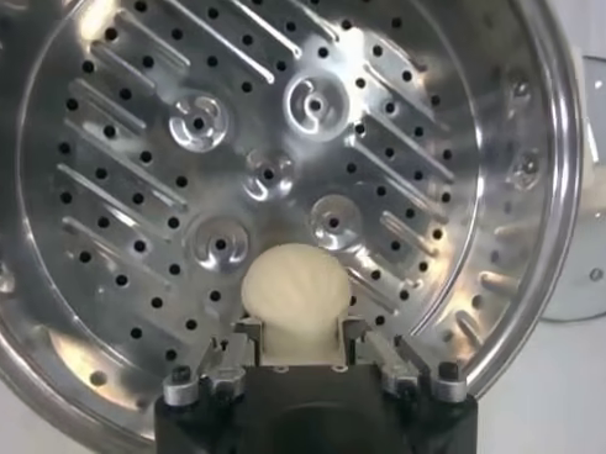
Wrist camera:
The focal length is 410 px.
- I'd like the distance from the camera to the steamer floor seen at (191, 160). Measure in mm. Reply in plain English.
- Approximately 241mm.
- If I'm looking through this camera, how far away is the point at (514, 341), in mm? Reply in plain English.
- The depth is 197mm.
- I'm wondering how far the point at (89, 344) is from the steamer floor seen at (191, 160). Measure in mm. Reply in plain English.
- Around 120mm, point to point.
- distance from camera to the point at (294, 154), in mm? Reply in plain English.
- Close to 253mm.
